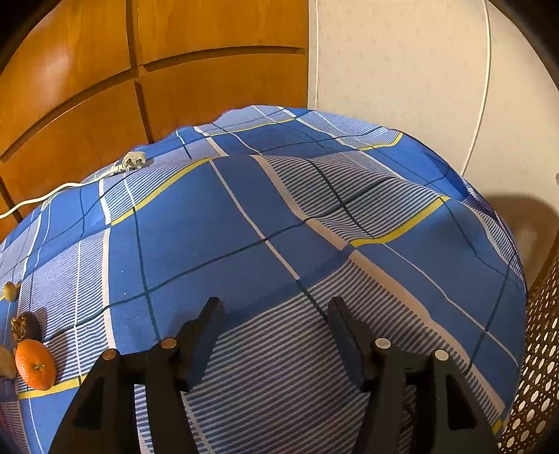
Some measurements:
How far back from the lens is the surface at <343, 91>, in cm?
38.3 cm.
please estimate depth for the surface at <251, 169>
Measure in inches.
7.5 in.
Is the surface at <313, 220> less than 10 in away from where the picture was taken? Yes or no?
Yes.
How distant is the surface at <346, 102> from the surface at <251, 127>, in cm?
24.3 cm.
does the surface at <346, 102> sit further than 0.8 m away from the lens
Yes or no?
No.
